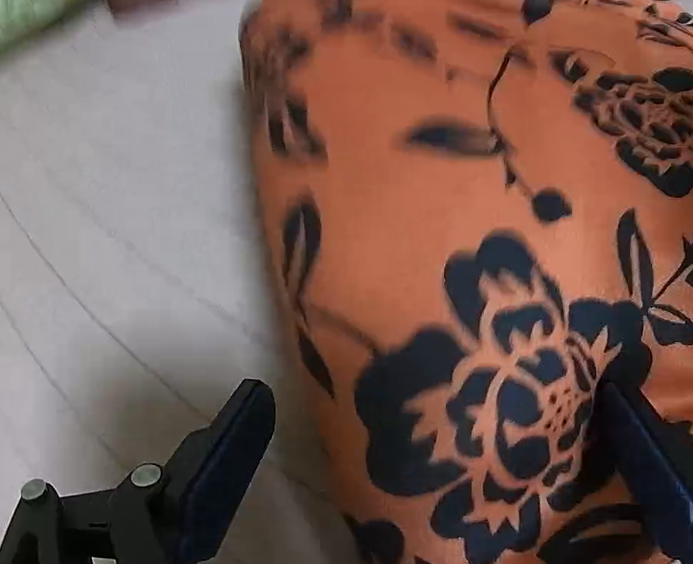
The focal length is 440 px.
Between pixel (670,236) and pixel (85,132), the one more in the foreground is pixel (670,236).
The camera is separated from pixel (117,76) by 284 mm.
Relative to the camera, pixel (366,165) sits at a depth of 118 mm.
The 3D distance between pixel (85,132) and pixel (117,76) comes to 73 mm.
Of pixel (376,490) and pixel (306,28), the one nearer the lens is pixel (376,490).
